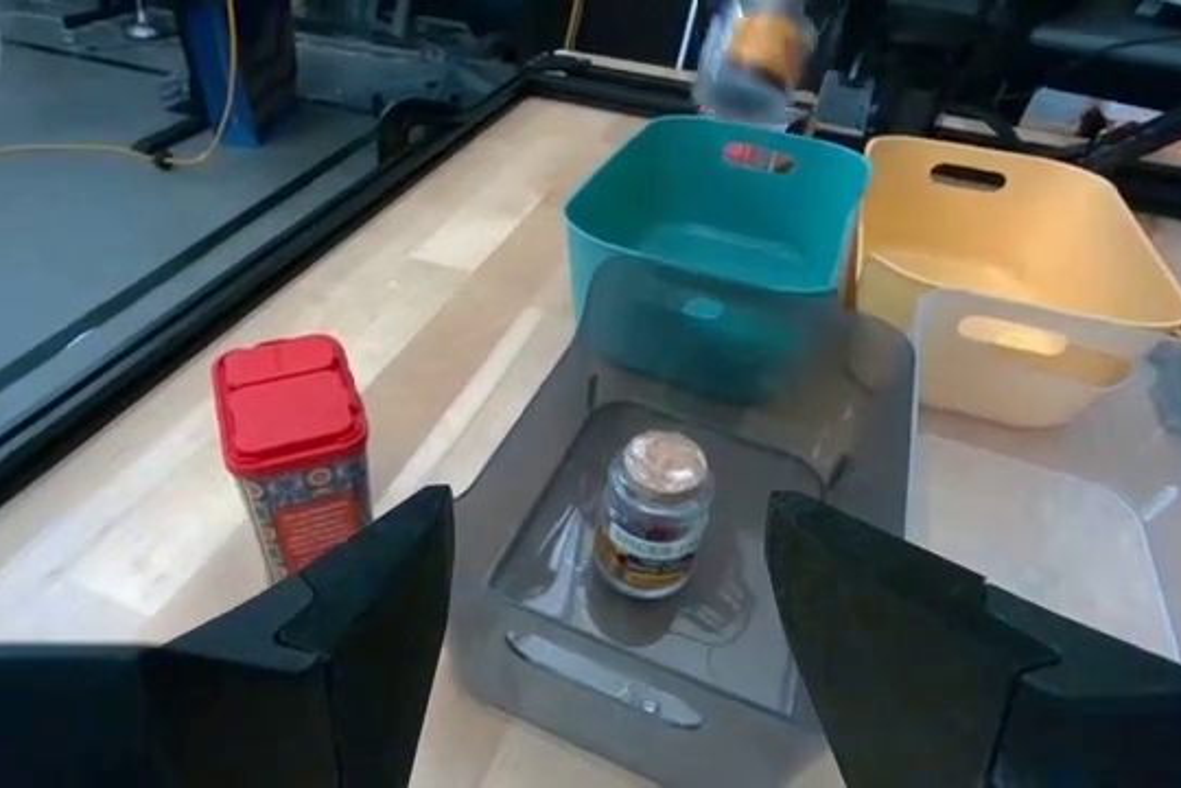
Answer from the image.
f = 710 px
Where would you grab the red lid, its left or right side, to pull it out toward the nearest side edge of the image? Left
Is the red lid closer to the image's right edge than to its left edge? No
